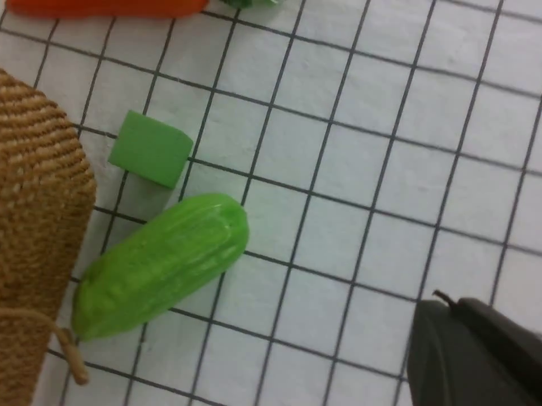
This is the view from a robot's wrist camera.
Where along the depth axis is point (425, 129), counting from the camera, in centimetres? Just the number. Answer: 32.2
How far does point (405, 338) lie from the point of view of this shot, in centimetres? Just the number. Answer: 30.7
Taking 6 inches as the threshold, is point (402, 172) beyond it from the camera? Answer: yes
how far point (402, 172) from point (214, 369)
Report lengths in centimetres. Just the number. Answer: 17.0
